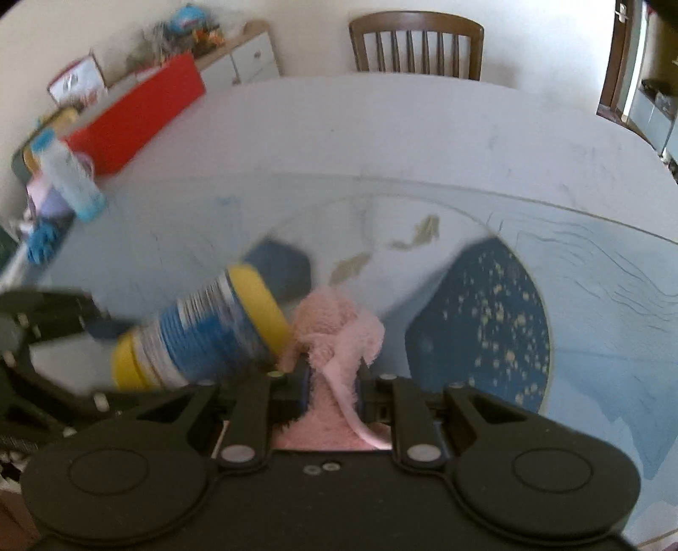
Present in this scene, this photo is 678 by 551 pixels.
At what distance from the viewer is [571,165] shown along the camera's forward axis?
0.266 metres

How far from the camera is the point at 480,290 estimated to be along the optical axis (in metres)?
0.207

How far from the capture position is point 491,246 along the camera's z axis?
0.226 m

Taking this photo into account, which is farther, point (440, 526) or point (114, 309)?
point (114, 309)

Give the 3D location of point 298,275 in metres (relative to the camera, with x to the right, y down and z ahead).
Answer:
(-0.029, -0.012, 0.239)

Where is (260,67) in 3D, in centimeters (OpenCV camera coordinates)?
(-27.3, -79.8, 89.2)

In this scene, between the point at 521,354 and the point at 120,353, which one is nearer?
the point at 120,353

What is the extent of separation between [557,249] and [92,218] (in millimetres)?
564

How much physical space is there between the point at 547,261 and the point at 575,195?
110 mm

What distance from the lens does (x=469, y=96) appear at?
1.200 feet

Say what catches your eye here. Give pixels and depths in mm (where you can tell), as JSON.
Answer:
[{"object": "yellow container", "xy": [204, 335], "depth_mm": 149}, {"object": "pink cloth", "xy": [339, 331]}]

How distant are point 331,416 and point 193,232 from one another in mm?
264

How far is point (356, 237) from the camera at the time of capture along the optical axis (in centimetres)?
25.1

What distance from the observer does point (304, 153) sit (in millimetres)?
330

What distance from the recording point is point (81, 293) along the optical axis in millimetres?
180

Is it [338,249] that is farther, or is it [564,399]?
[338,249]

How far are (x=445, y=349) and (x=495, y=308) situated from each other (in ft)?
0.160

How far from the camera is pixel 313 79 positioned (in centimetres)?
46.1
